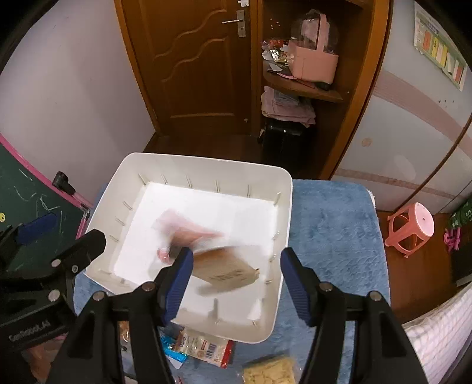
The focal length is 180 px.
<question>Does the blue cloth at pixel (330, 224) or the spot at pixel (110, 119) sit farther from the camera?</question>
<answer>the spot at pixel (110, 119)</answer>
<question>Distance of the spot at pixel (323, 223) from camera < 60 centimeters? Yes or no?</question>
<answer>yes</answer>
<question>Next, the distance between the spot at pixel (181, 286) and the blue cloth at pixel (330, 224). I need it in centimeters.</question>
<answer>30.1 centimeters</answer>
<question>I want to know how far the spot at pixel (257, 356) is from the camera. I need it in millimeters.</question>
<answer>203 millimeters</answer>
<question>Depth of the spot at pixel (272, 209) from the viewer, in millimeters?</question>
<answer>328 millimeters</answer>
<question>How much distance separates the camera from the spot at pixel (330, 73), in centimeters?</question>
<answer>50.1 centimeters</answer>
